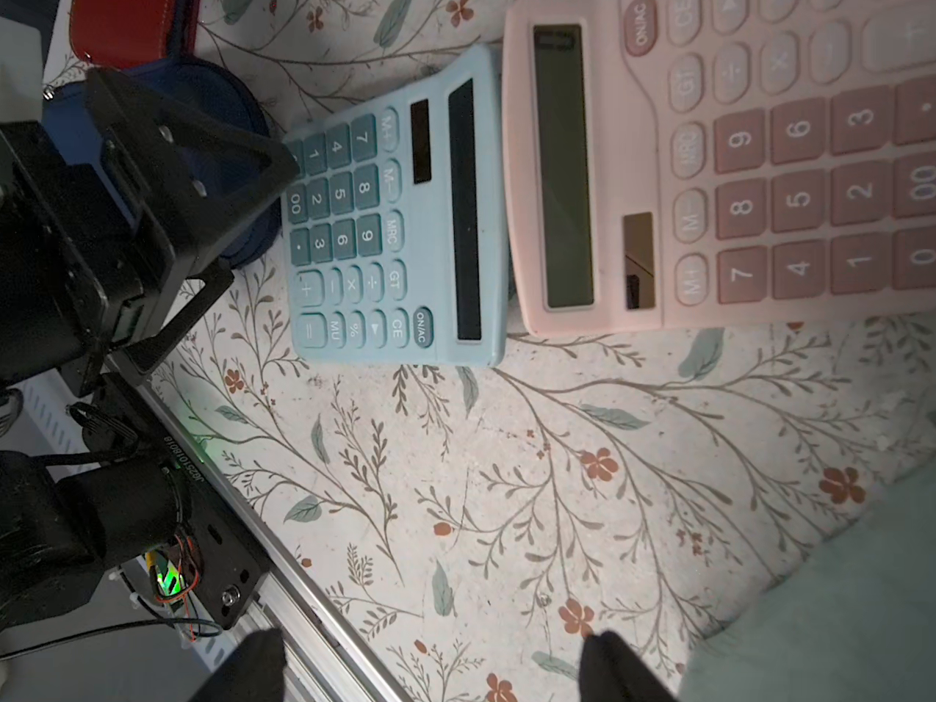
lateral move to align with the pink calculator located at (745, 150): 10.6 centimetres right.
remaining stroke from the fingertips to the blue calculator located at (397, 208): 18.0 centimetres.
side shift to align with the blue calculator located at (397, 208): 2.1 centimetres left.
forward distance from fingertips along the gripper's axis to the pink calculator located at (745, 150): 12.5 centimetres.
